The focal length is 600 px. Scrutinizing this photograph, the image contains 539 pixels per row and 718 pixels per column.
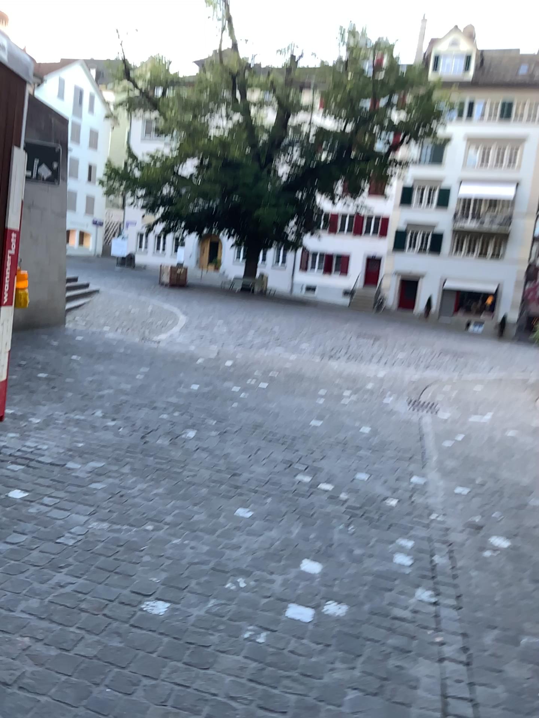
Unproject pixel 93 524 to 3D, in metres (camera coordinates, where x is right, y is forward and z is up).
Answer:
(-0.86, 2.92, -0.85)

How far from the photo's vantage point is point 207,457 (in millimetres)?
4152

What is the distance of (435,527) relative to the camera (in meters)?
3.55

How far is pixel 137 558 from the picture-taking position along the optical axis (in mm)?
2652

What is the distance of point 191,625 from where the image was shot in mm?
2223

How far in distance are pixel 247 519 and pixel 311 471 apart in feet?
3.48

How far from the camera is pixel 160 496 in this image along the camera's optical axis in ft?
11.1

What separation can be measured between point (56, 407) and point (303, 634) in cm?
318

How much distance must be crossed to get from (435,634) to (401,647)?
22 cm

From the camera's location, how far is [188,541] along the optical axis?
114 inches

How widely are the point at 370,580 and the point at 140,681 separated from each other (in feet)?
4.19

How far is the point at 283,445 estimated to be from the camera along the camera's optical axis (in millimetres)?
4672

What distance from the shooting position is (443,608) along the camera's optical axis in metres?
2.64

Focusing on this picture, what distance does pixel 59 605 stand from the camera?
222 centimetres

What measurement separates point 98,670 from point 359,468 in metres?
2.83

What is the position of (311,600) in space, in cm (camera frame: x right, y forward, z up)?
(18, 254, -106)

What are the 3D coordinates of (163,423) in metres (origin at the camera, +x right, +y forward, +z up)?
(-0.83, 4.68, -0.57)
